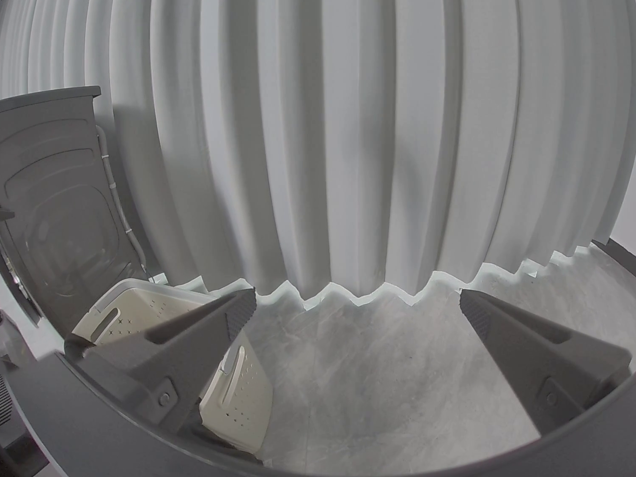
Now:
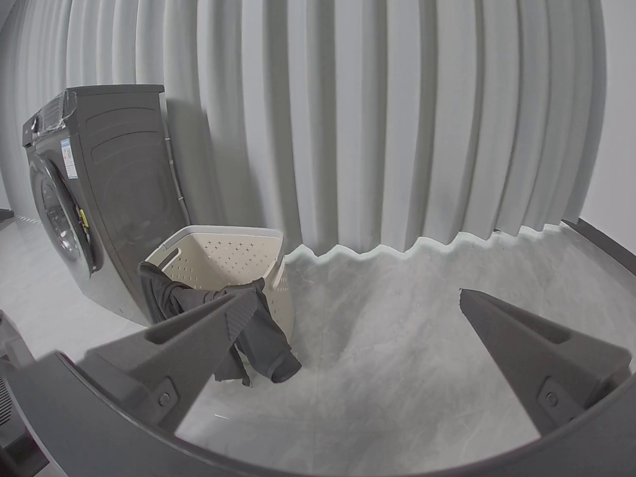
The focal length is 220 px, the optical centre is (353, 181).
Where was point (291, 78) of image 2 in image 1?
[262, 66]
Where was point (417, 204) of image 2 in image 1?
[435, 236]
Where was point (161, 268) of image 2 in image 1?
[95, 338]
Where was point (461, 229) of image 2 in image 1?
[485, 260]
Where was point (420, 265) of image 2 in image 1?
[435, 312]
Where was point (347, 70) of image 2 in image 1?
[340, 53]
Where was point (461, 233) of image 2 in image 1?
[484, 264]
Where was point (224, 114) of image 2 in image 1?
[177, 120]
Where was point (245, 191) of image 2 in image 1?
[210, 219]
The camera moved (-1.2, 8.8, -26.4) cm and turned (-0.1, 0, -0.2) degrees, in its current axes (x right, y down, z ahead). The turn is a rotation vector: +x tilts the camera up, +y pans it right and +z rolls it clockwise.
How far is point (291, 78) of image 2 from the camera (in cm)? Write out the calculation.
In image 1: (262, 66)
Lens distortion: too large to triangulate
Depth: about 83.1 cm
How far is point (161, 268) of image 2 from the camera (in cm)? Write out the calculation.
In image 1: (95, 338)
Lens distortion: too large to triangulate
Depth: about 49.2 cm
